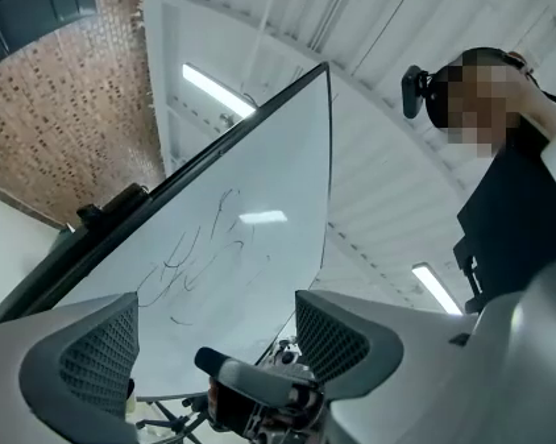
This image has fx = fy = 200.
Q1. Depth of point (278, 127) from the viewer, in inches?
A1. 14 in.

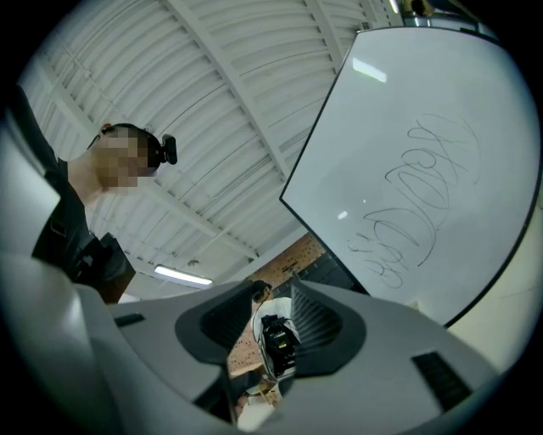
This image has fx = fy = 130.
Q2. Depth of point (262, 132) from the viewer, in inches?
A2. 55 in.

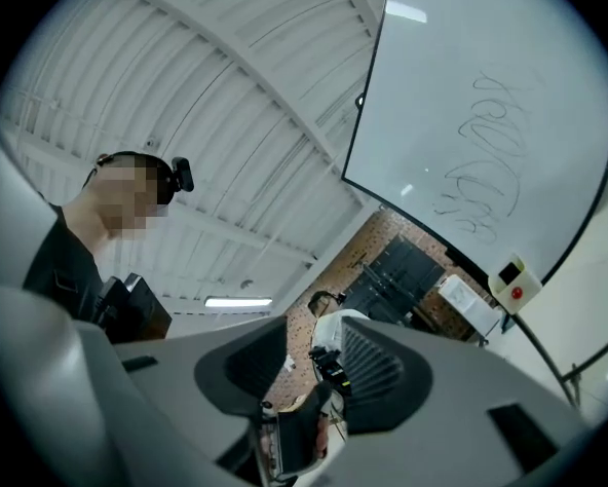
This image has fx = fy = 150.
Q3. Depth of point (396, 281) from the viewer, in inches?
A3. 60 in.

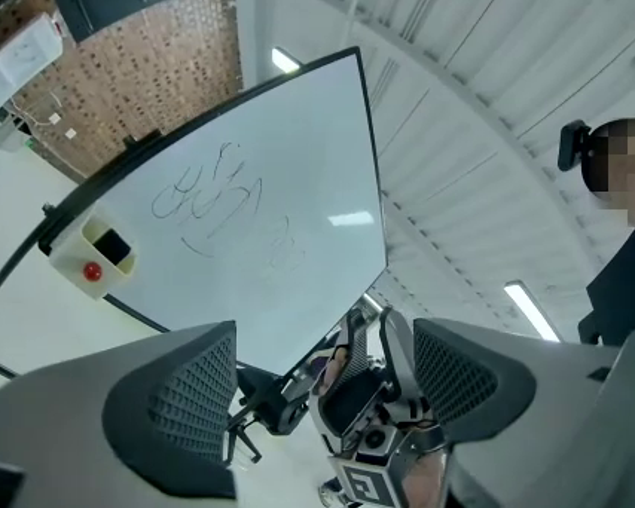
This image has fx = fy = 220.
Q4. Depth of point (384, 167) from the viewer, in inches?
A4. 97 in.

